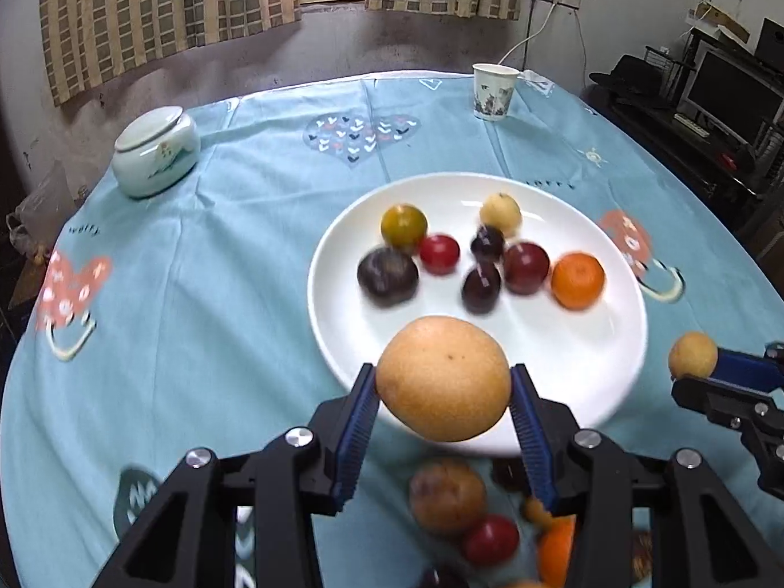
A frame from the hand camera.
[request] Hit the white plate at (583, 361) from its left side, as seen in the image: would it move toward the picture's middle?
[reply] no
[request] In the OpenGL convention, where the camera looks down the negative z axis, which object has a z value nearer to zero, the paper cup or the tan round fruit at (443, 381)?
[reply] the tan round fruit
